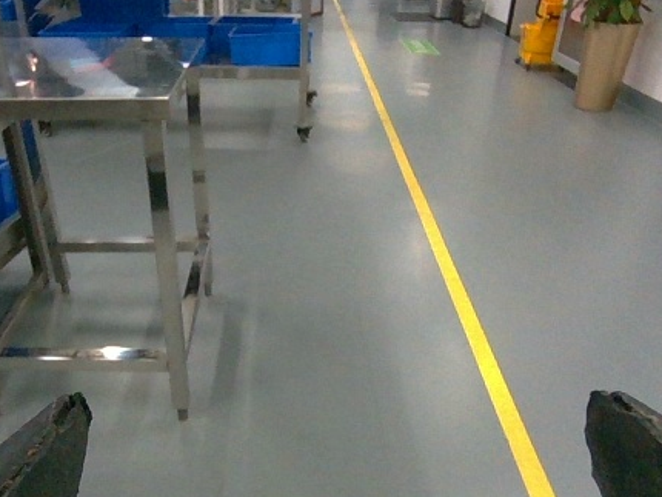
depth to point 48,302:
1.90 m.
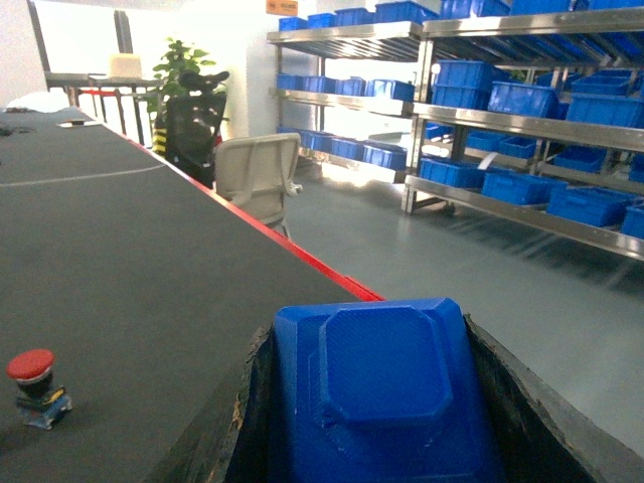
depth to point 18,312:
0.61 m.
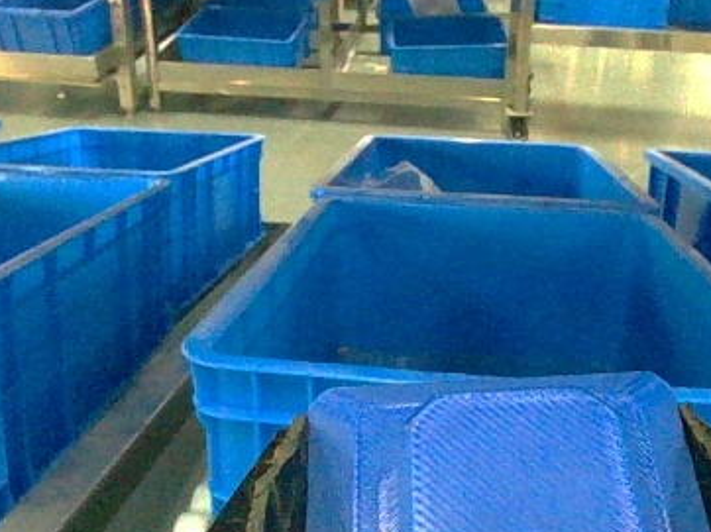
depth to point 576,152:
1.16 m.
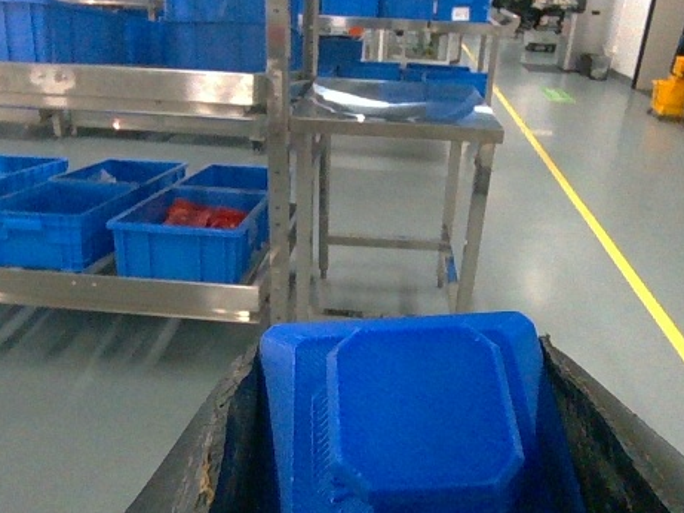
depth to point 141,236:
1.55 m.
